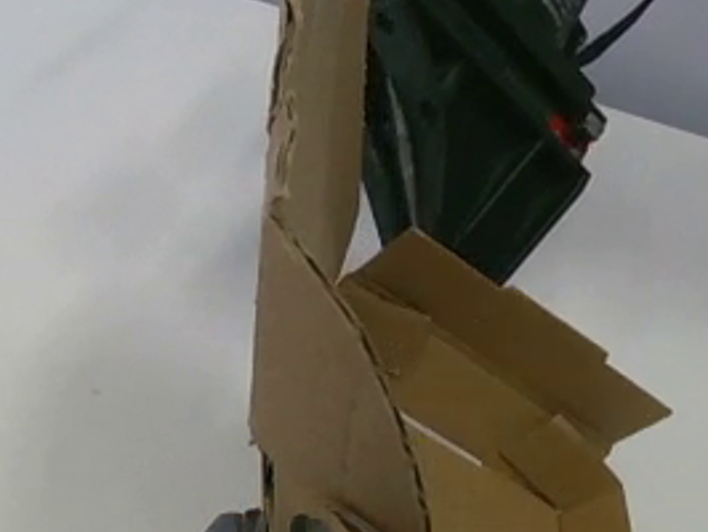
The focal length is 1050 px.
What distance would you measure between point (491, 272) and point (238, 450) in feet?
0.393

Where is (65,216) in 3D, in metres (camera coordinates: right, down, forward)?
(-0.139, -0.023, 0.504)

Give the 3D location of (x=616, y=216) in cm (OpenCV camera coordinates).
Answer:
(14.6, -2.6, 59.9)

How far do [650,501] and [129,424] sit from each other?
214mm

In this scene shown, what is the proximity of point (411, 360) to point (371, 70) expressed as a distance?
0.101 meters

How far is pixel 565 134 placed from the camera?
38.1cm

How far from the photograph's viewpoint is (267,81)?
25.72 inches

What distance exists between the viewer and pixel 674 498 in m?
0.427

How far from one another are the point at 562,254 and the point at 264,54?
240 mm

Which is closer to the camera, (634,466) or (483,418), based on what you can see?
(483,418)

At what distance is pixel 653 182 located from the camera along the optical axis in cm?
63.9

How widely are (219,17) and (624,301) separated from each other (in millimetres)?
336

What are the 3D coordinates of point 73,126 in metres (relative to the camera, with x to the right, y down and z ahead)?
(-0.151, -0.074, 0.570)

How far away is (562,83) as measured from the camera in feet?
1.222

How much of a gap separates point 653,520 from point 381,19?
0.221 meters

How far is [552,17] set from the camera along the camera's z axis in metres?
0.378

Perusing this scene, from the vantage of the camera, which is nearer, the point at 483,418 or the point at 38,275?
the point at 483,418

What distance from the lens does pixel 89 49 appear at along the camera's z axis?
0.642 metres

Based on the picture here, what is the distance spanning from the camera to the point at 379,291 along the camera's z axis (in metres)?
0.364

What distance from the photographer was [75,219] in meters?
0.504
